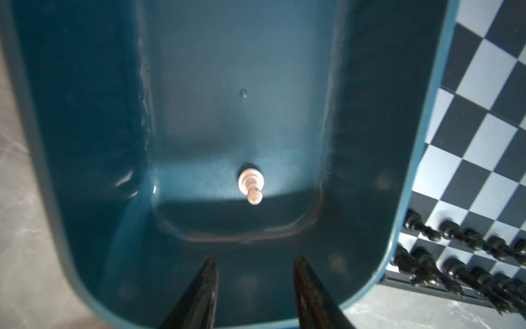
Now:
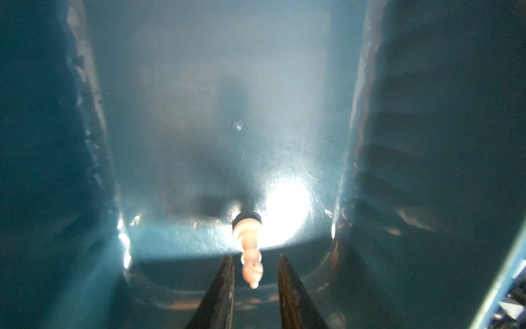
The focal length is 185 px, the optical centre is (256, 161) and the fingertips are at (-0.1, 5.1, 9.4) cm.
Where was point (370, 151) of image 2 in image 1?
[341, 115]
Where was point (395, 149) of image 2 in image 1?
[356, 109]
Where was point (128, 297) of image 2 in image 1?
[156, 225]
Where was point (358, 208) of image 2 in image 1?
[333, 161]
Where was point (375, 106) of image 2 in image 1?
[344, 81]
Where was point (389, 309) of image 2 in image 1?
[355, 226]
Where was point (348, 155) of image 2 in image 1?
[325, 120]
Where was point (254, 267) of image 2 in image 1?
[256, 191]
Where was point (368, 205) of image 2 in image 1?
[340, 156]
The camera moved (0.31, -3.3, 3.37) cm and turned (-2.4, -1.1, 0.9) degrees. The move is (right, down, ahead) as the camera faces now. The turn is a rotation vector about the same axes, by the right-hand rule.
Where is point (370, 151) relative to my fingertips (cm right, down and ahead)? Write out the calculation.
Same point in image 1: (341, 115)
Lens distortion: small
With the camera's turn undone = (341, 115) rotated by (2.4, 1.1, -0.9) degrees = (346, 105)
Shift in y = 105 - 151 = -46 px
Pixels from centre = 105 - 161 = -56 px
Depth = (focal length * move down - pixels from centre * move ahead) / shift = (185 * (-3.3) - (-56) * 3.37) / (-46) = (-610.5 - (-188.72)) / (-46) = -421.78 / (-46) = 9.2 cm
Right of the camera = (x - centre x) * depth / focal length = (370 - 256) * 9.2 / 185 = 5.7 cm
Down from the camera = (y - centre y) * depth / focal length = (151 - 161) * 9.2 / 185 = -0.5 cm
From the fingertips = (right, down, depth) - fingertips = (5.7, -0.5, 9.2) - (-0.1, 5.1, 9.4) = (5.8, -5.6, -0.2) cm
Is that point where the fingertips would close? no
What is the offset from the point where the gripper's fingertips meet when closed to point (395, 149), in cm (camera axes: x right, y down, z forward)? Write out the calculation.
Same point in image 1: (356, 109)
Lens distortion: small
With the camera's turn undone = (356, 109) rotated by (2.4, 1.1, -0.9) degrees = (361, 98)
Shift in y = 98 - 149 = -51 px
Pixels from centre = 98 - 161 = -63 px
Depth = (focal length * move down - pixels from centre * move ahead) / shift = (185 * (-3.3) - (-63) * 3.37) / (-51) = (-610.5 - (-212.31)) / (-51) = -398.19 / (-51) = 7.8 cm
Right of the camera = (x - centre x) * depth / focal length = (395 - 256) * 7.8 / 185 = 5.9 cm
Down from the camera = (y - centre y) * depth / focal length = (149 - 161) * 7.8 / 185 = -0.5 cm
From the fingertips = (right, down, depth) - fingertips = (5.9, -0.5, 7.8) - (-0.1, 5.1, 9.4) = (6.0, -5.6, -1.6) cm
Is that point where the fingertips would close? no
